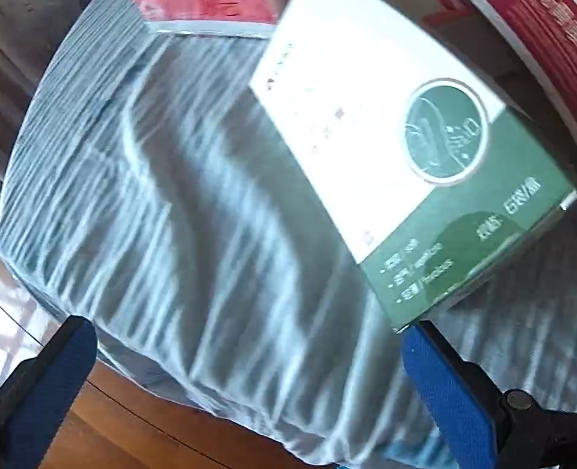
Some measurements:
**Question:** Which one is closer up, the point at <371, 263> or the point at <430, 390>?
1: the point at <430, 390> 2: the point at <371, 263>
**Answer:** 1

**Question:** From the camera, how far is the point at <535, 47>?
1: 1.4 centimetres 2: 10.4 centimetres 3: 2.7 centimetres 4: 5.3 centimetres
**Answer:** 2

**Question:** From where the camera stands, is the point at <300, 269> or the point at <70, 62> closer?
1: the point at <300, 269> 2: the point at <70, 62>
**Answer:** 1

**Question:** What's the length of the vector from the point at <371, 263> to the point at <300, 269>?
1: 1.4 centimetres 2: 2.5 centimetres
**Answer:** 2

